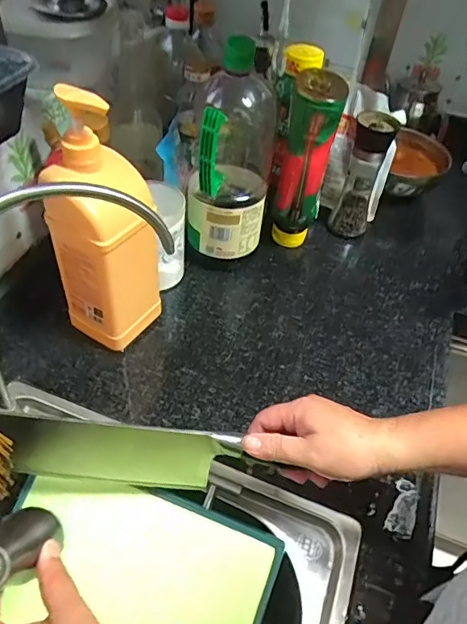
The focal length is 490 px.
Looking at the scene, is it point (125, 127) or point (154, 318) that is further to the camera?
point (125, 127)

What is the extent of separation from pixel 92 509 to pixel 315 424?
26.2 centimetres

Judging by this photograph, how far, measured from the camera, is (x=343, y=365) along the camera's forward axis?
611 mm

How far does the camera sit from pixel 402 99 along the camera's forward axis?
97.8cm

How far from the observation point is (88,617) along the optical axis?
0.986 feet

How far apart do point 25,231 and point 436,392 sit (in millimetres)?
544

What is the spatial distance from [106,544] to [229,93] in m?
0.503

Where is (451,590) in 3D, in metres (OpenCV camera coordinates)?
(0.139, 0.177, 0.311)

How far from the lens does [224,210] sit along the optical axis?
63.1 centimetres

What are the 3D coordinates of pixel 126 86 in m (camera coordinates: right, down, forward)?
(-0.143, -0.302, 0.657)

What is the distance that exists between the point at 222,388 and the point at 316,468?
0.678 ft

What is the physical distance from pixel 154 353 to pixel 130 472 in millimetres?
176

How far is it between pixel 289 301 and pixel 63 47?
1.463ft

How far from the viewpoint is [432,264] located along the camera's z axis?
762 mm

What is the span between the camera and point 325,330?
2.125 ft

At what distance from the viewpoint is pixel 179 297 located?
26.44 inches

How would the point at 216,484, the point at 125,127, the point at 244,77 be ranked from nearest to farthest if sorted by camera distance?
the point at 216,484 → the point at 244,77 → the point at 125,127

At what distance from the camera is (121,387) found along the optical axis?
56.3 centimetres

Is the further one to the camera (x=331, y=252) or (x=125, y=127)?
(x=331, y=252)

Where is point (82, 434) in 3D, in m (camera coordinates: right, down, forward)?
(-0.130, 0.106, 0.423)

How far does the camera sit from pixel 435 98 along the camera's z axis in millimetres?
921

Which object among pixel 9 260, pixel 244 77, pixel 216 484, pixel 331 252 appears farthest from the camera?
pixel 331 252
